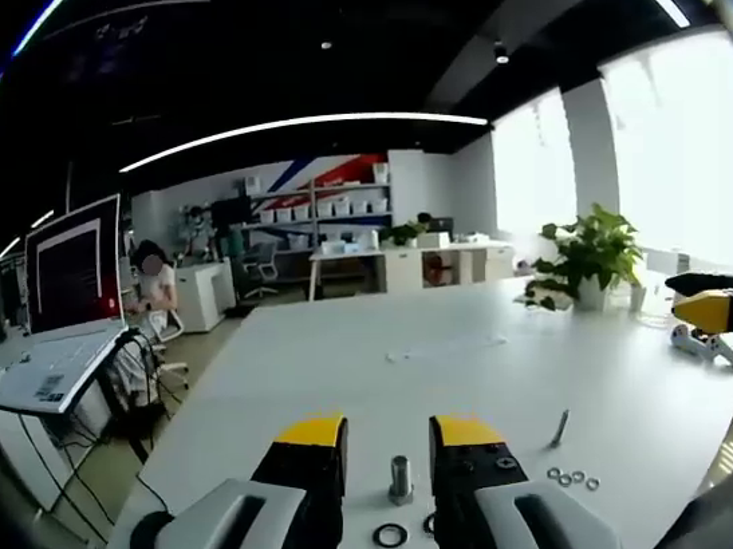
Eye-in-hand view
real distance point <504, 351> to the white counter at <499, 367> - 3 inches
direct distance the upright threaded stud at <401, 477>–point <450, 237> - 144 inches
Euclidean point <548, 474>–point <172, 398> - 98 inches
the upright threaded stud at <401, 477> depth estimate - 9 inches
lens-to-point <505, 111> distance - 124 inches
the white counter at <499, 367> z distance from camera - 20 inches
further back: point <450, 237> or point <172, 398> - point <450, 237>
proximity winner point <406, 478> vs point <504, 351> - point <406, 478>
